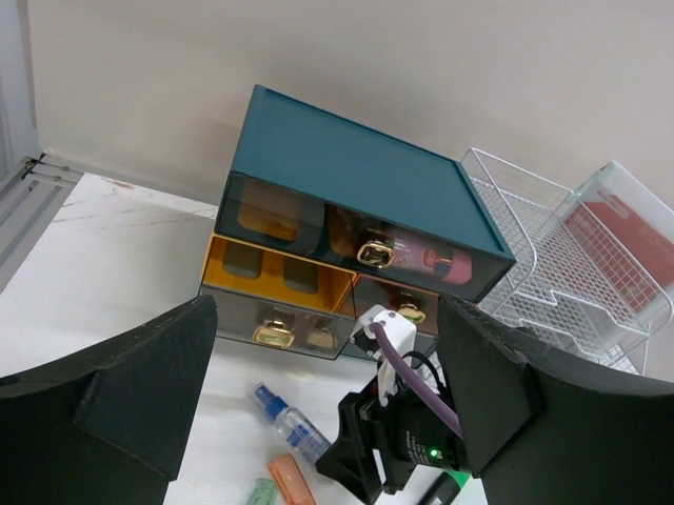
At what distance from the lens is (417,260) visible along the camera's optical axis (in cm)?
45.9

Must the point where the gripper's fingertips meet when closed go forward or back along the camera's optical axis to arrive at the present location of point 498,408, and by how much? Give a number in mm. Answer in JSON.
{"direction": "back", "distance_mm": 59}

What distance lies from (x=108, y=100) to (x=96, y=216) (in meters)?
0.176

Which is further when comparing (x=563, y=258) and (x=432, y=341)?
(x=563, y=258)

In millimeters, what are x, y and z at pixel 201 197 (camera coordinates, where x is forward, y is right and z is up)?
(724, -244, 108)

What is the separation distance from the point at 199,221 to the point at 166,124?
0.157 metres

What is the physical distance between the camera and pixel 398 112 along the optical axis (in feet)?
2.142

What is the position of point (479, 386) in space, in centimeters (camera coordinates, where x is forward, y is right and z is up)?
(10.2, 3.5, -3.2)

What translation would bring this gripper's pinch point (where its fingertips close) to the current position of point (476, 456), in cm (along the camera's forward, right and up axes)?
(-4.4, 4.1, -3.5)

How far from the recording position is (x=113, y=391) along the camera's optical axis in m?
0.082

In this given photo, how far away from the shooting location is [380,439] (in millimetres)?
345

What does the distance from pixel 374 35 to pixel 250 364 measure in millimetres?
475

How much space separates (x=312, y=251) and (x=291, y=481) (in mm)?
232

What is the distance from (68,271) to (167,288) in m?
0.114

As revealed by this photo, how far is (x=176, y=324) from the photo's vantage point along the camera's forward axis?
114 mm

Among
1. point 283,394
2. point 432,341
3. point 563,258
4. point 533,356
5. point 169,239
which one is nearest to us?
point 533,356

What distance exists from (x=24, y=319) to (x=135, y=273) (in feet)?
0.426

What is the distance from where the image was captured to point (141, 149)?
65.8 cm

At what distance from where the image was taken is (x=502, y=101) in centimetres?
65.3

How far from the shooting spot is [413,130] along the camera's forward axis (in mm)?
676

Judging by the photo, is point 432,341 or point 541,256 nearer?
point 432,341

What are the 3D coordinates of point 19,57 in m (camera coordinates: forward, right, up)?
(0.548, -0.430, 0.270)

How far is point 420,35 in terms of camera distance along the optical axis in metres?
0.577

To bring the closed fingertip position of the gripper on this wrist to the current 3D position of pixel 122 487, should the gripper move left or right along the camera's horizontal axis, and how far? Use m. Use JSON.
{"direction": "left", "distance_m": 0.040}

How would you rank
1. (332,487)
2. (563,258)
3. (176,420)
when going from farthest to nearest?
(563,258) → (332,487) → (176,420)

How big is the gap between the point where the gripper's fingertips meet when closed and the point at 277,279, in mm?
362

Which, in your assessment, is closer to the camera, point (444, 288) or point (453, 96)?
point (444, 288)
